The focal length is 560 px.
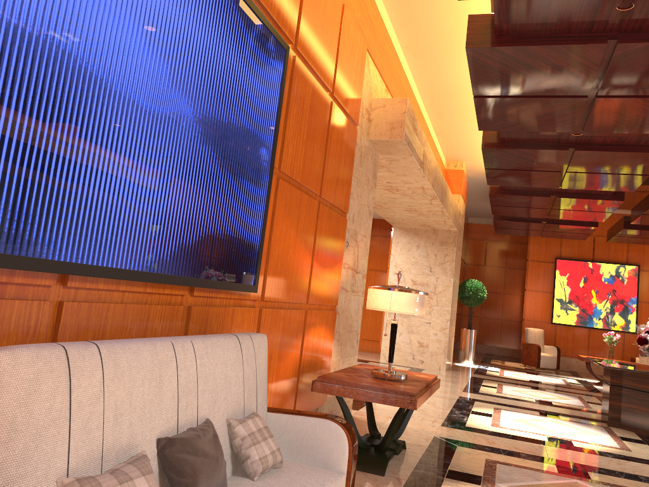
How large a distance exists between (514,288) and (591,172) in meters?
10.1

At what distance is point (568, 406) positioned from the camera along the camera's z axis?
26.5ft

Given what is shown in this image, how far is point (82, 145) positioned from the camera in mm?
1814

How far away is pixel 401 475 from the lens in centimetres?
387

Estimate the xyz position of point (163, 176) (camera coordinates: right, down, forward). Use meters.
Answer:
(-0.64, -0.18, 2.24)

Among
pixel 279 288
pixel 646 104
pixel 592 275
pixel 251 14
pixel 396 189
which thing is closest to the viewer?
pixel 251 14

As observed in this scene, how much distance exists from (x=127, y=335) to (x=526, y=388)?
8.91 m

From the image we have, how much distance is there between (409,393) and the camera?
3.66 m

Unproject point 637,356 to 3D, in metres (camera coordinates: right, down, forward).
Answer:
(7.82, 3.37, 14.01)

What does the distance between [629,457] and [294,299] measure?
379 cm

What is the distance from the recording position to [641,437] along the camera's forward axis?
635 cm

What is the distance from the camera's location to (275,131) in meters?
3.21

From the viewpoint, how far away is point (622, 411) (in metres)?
6.81

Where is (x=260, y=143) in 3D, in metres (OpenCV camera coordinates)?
(-0.35, -0.42, 3.05)

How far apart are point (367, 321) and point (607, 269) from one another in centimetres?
659

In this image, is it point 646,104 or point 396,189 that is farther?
point 396,189

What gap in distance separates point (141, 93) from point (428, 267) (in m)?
9.71

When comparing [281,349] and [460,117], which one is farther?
[460,117]

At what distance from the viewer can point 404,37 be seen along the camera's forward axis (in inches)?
254

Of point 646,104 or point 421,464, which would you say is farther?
point 646,104

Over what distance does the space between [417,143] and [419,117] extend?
6.95 feet

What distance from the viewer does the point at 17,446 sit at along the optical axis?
54.0 inches

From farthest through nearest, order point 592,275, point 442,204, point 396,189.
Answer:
1. point 592,275
2. point 442,204
3. point 396,189
